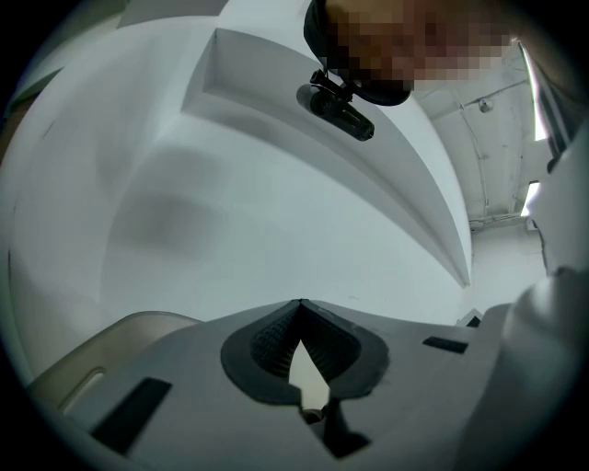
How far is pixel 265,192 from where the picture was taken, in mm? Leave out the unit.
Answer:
284
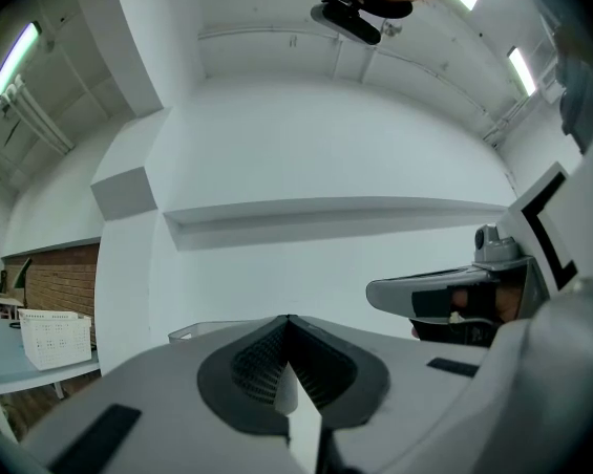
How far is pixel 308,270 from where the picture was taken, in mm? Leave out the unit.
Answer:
735
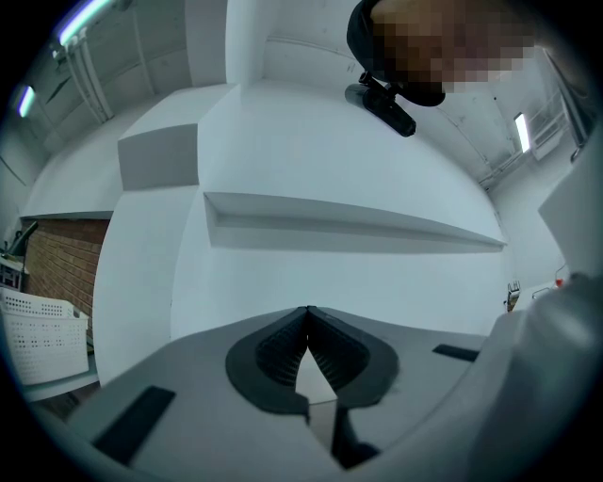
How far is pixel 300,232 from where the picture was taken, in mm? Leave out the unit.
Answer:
606
